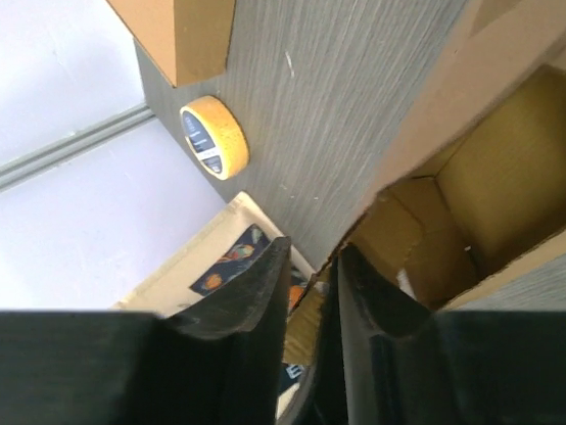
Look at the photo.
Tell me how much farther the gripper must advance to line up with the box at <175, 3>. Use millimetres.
About 253 mm.

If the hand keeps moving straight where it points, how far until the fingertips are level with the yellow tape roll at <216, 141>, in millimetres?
It's 292 mm.

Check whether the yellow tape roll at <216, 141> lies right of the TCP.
No.

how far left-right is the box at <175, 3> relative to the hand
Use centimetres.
That's 11.9 cm left.

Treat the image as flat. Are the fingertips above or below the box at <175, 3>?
In the image, the fingertips are below the box at <175, 3>.

